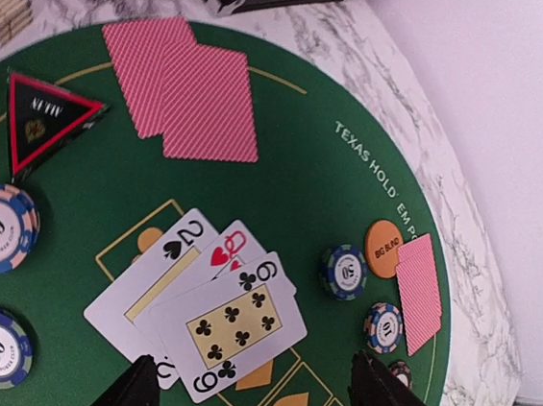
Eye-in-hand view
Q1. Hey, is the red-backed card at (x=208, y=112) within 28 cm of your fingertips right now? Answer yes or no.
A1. yes

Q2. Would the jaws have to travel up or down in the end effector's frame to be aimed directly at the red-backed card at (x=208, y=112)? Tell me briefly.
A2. Go up.

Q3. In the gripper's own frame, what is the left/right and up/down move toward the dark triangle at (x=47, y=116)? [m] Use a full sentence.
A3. It's 0.110 m left and 0.065 m up in the gripper's frame.

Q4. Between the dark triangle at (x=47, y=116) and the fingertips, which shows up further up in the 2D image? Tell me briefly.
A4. In the 2D image, the dark triangle at (x=47, y=116) appears further up.

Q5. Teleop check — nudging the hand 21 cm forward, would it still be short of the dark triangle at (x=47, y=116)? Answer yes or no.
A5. no

